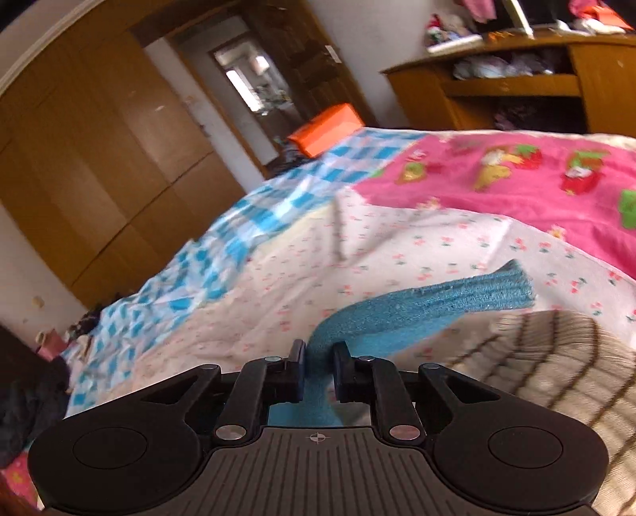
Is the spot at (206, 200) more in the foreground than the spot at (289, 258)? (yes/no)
no
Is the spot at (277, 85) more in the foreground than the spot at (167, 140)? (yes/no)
no
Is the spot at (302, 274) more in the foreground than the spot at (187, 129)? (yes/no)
yes
